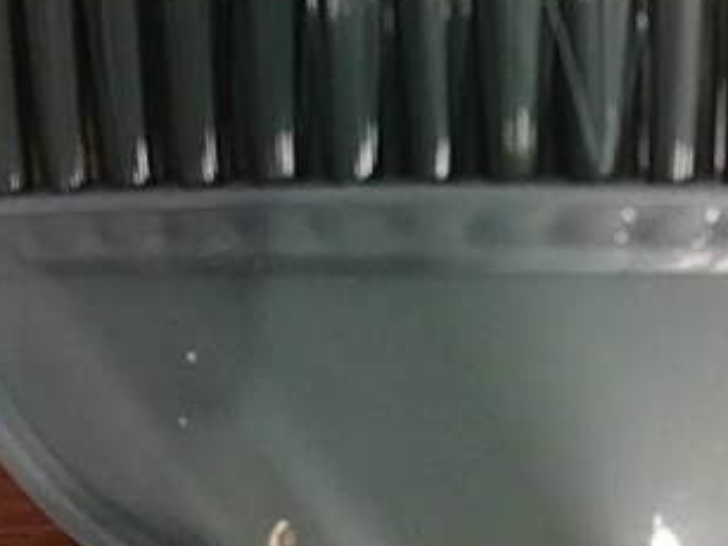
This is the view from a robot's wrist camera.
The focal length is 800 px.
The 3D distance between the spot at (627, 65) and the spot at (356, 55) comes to 21 millimeters.
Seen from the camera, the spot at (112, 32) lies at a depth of 65 millimeters.
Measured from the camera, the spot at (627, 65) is 58 millimeters away.
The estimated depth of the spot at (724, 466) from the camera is 69 millimeters.
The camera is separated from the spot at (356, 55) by 61 millimeters.
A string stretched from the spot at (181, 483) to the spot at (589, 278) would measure 45 millimeters.
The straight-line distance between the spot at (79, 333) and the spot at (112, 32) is 28 millimeters.
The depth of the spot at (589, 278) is 63 millimeters.
